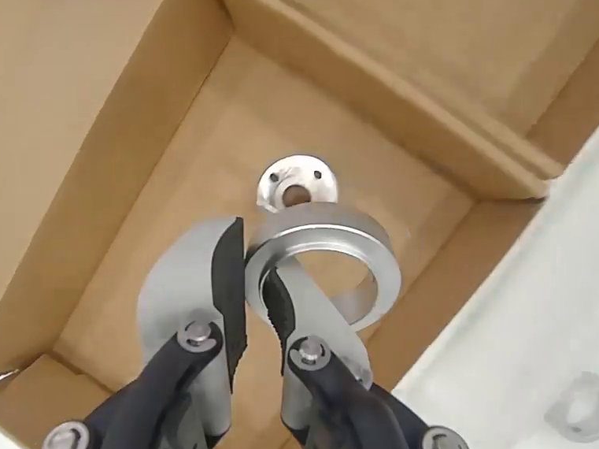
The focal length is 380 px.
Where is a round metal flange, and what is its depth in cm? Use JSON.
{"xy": [296, 179], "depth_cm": 25.0}
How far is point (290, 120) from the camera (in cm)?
25.8
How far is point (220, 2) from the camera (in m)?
0.227
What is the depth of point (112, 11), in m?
0.220
